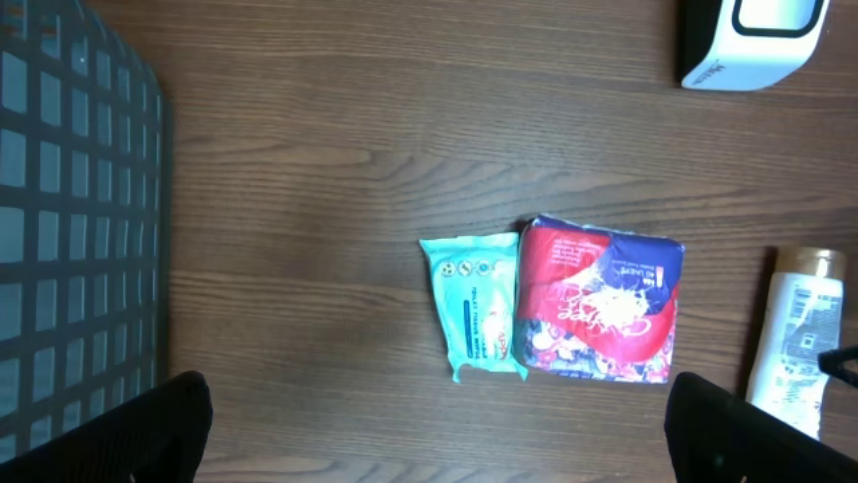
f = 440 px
How far forward of the tool tip is the green packet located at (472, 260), along the tool axis? Use cm. A rough figure will do. Format: JSON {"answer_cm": 26}
how much further does the gripper need to advance to be level with the grid
Use cm. A rough figure will do. Format: JSON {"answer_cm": 19}
to reach the green packet do the jaws go right? Format: JSON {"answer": true}
